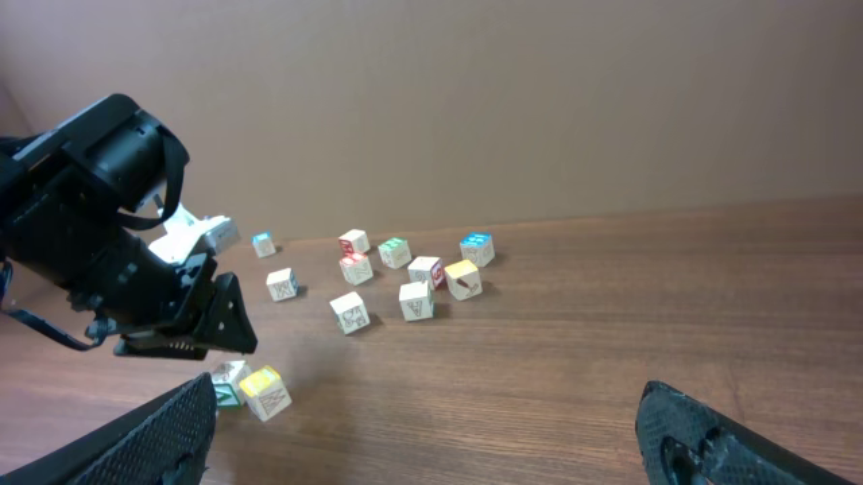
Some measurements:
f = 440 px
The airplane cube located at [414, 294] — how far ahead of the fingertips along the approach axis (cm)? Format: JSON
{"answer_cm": 31.9}

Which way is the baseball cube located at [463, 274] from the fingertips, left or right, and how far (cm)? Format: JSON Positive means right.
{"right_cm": 3.6}

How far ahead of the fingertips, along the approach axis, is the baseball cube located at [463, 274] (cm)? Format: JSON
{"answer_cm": 34.4}

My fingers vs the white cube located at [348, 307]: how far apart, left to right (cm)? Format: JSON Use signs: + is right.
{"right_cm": -8.4}

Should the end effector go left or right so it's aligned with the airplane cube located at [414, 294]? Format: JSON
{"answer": "left"}

